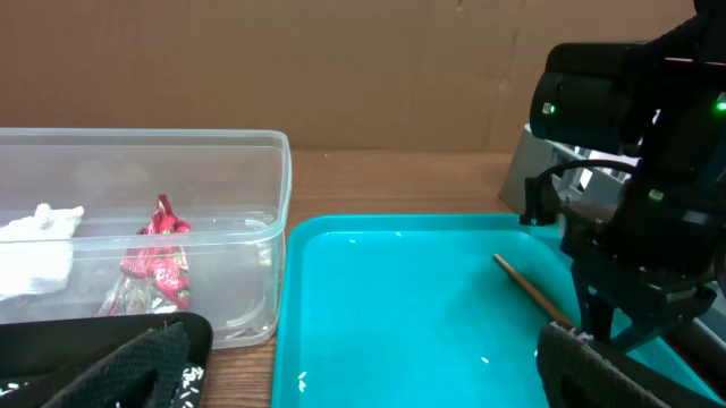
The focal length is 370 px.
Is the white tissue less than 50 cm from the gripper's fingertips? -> yes
